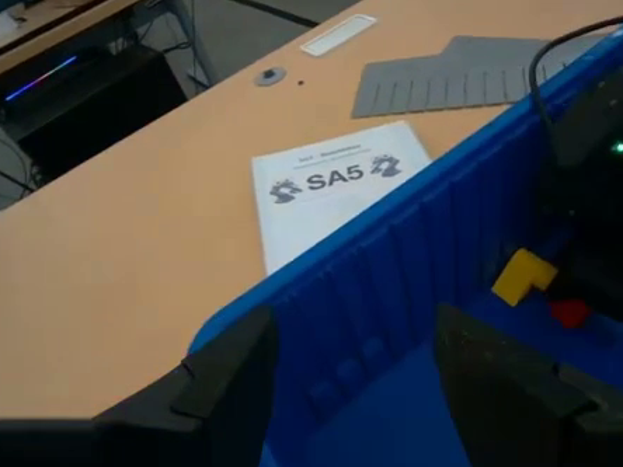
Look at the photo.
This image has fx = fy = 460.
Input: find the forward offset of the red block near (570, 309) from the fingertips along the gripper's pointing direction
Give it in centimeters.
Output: 31.8
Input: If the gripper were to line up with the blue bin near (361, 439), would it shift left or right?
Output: right
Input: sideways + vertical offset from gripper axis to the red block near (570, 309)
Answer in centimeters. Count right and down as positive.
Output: [+24.7, +16.2]
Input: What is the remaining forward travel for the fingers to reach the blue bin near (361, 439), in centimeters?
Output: 25.3
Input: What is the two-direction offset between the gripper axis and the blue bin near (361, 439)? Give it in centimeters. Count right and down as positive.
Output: [+3.0, +27.0]
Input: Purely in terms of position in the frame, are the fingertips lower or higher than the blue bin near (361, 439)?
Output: higher
